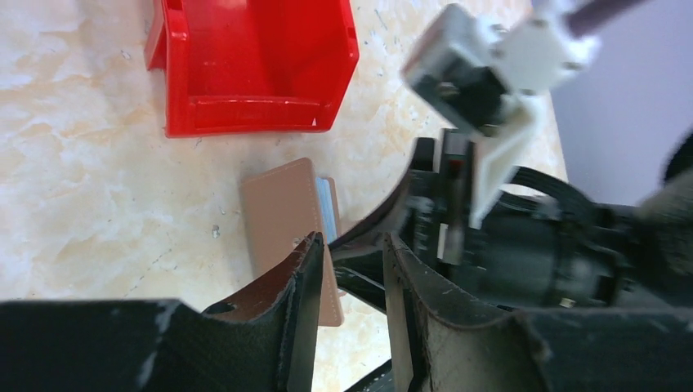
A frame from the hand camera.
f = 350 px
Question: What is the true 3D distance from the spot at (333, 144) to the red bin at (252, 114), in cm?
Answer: 9.8 cm.

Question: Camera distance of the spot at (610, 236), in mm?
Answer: 147 mm.

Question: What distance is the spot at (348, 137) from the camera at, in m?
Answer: 0.330 m.

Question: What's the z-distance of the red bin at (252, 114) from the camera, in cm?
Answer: 23.5 cm.

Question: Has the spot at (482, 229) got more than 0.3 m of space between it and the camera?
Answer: No.

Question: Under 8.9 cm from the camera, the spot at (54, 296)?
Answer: No.

